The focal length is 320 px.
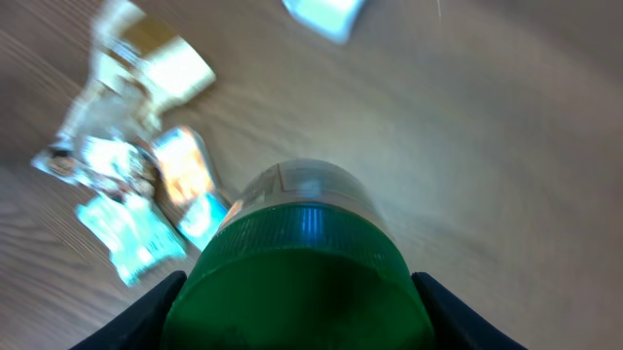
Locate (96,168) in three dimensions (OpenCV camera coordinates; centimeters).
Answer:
(-22.4, -0.5, 33.0)

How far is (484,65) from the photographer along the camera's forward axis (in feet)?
1.203

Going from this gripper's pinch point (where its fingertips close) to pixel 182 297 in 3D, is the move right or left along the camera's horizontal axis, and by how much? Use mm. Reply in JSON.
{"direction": "left", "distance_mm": 27}

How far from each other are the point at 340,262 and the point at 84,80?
0.457 metres

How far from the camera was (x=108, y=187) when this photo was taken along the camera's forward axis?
0.336m

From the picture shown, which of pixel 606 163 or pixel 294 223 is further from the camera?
pixel 606 163

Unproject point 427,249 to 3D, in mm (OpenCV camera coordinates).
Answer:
(131, 83, 346)

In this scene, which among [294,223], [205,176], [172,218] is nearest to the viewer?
[294,223]

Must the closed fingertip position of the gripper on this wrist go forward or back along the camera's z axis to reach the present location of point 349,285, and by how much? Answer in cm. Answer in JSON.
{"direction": "back", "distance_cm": 2.9}

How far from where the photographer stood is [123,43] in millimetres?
318

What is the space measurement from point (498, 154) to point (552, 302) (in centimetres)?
16.7

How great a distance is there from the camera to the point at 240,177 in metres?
0.367

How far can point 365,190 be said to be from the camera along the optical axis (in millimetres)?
355

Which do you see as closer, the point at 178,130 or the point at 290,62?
the point at 178,130

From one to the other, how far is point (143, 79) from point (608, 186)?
1.668ft

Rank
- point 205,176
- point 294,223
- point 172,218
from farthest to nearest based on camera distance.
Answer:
point 172,218 → point 205,176 → point 294,223

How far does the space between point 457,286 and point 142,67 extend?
399 millimetres

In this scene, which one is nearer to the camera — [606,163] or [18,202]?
[606,163]

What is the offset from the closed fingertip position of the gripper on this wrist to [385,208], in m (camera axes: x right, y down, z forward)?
(0.087, 0.004, 0.259)

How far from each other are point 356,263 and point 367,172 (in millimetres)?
301

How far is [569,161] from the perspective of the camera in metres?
0.348

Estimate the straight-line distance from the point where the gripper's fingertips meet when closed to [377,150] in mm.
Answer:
285

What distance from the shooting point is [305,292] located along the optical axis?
6.6 centimetres

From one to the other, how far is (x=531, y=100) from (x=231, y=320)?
0.415m

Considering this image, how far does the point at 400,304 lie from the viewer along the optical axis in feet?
0.221

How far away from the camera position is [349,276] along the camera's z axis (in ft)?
0.216

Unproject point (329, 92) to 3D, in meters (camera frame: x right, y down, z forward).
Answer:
(0.024, -0.096, 0.373)
